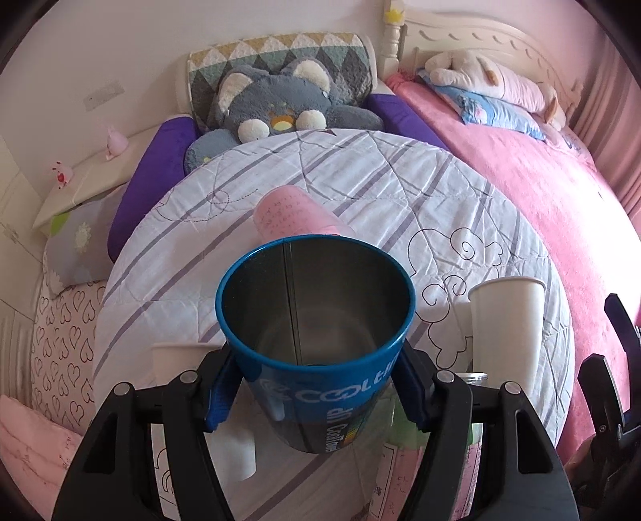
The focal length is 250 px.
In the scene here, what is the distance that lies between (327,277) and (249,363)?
0.06 m

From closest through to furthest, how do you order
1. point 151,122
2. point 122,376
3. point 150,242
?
point 122,376
point 150,242
point 151,122

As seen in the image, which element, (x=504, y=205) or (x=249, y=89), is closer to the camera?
(x=504, y=205)

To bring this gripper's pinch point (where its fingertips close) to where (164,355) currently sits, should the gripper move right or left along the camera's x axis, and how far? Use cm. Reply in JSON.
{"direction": "left", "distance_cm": 8.5}

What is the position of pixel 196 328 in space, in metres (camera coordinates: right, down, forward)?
(-0.099, 0.054, 0.186)

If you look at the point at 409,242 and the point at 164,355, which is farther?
the point at 409,242

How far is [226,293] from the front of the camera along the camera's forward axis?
0.284ft

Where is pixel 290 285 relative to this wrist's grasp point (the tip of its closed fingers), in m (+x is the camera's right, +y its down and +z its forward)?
(-0.011, -0.025, -0.018)

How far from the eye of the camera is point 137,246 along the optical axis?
0.755 ft

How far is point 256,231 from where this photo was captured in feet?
0.78

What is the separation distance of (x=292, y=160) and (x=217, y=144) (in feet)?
1.60

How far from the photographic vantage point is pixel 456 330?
0.603ft

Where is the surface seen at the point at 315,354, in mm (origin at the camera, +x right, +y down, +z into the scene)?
(0, 48, 125)

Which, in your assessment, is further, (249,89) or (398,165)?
(249,89)

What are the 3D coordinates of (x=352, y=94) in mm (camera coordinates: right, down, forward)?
(135, -616, 740)

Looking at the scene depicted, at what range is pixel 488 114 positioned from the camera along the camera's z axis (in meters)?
0.67

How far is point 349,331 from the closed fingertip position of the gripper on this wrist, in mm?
21

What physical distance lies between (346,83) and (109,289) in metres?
0.92

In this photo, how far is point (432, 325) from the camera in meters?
0.19

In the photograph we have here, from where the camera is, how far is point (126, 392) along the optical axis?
0.196 feet

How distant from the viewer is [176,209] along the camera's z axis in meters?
0.26

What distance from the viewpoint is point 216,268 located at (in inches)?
8.49

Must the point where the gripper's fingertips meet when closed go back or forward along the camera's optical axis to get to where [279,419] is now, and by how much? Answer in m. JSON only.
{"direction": "back", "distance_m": 0.044}

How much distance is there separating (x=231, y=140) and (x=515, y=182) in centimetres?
86.3

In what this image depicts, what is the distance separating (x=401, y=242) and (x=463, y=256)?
0.07 meters

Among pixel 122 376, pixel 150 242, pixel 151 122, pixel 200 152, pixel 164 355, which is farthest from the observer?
pixel 151 122

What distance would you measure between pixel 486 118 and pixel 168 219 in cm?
107.6
